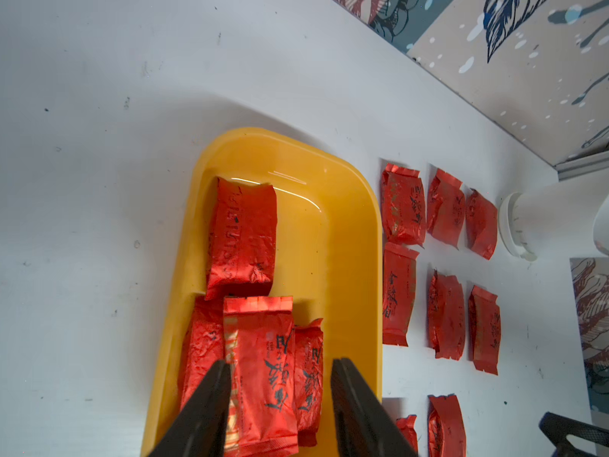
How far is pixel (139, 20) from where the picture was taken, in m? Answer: Maybe 0.214 meters.
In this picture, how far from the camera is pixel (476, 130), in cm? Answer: I'd say 50.4 centimeters.
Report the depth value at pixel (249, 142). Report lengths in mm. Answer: Pixel (249, 142) sits about 192 millimeters away.
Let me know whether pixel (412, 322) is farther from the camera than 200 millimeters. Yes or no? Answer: Yes.
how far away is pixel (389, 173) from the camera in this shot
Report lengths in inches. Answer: Somewhere near 13.1 inches.
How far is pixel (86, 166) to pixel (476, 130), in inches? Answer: Looks like 23.5 inches.
